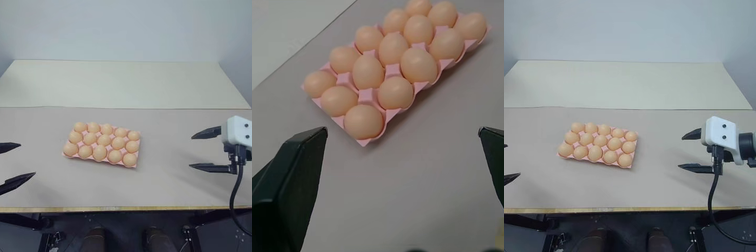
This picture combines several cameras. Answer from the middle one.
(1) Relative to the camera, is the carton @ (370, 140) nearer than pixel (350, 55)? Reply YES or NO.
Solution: YES.
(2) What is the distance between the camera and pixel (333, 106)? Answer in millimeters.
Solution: 264
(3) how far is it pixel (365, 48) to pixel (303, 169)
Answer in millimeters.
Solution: 266
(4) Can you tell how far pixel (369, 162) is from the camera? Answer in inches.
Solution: 10.2
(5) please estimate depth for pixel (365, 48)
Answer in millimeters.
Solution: 311
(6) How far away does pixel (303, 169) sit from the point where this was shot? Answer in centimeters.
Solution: 7.3
